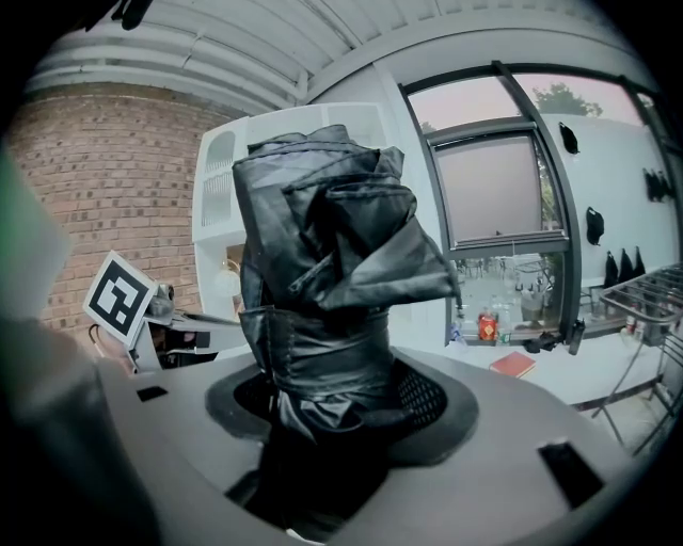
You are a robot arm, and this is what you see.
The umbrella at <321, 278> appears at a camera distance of 2.6 inches.
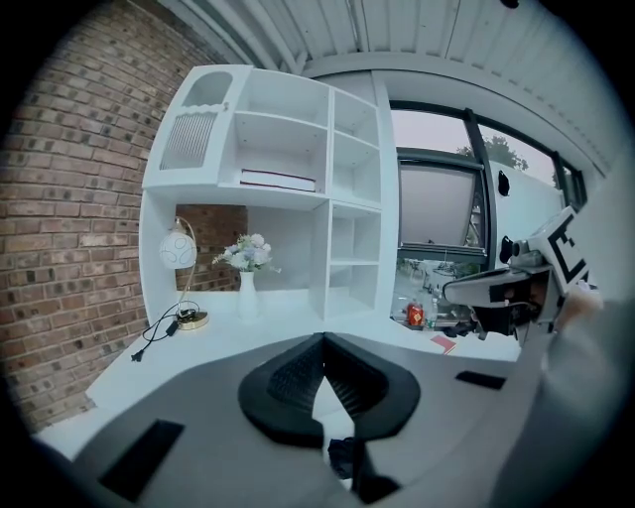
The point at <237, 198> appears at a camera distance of 21.8 inches.
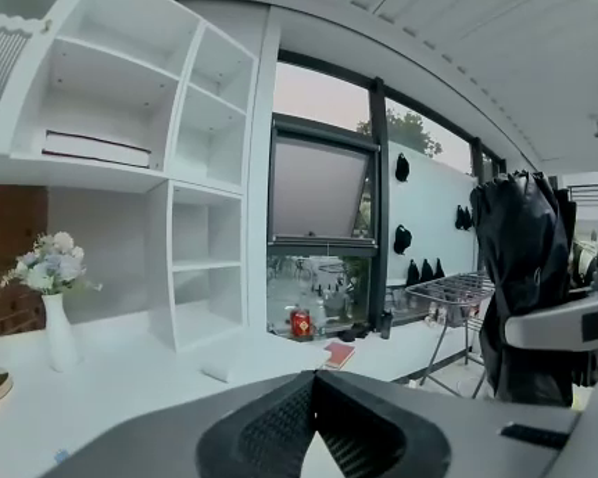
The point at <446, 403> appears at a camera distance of 2.1 inches.
